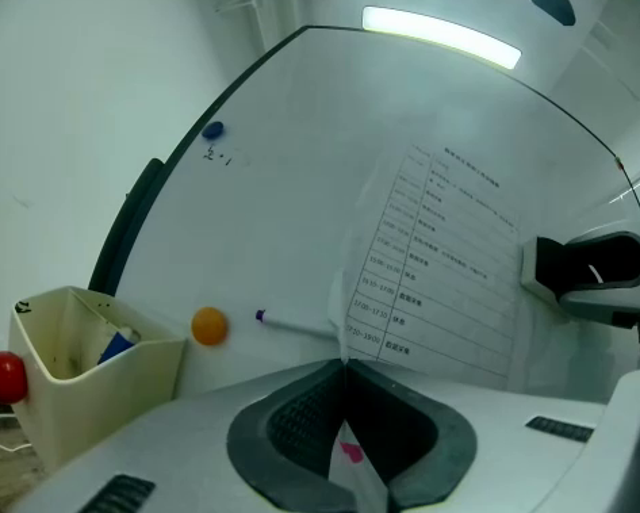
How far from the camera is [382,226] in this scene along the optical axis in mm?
172

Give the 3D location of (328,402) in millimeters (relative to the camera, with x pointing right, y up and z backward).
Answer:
(2, -68, -83)

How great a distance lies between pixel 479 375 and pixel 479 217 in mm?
151

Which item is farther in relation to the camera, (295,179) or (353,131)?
(353,131)

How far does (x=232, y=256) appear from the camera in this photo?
0.17 m

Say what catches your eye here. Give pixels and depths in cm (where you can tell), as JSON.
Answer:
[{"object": "blue magnet", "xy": [214, 129], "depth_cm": 22.7}, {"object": "red ball", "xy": [6, 375]}, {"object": "cream bin", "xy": [72, 363]}, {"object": "paper", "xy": [444, 256], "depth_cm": 15.9}, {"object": "marker", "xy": [294, 322], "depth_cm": 15.0}, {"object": "orange magnet", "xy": [207, 325], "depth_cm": 14.7}]

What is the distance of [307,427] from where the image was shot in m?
0.07

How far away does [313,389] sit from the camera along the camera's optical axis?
0.08 m

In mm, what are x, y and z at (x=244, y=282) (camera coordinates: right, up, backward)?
(-62, -21, -164)

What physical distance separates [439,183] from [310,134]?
6.00 inches

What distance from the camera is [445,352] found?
0.436 feet

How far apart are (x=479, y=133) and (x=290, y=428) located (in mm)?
370

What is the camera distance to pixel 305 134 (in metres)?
0.22

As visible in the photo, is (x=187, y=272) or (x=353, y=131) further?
(x=353, y=131)

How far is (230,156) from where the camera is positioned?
0.703 feet

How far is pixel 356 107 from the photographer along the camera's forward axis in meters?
0.23

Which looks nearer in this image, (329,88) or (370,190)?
(370,190)

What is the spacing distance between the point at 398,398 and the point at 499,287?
16.3 centimetres
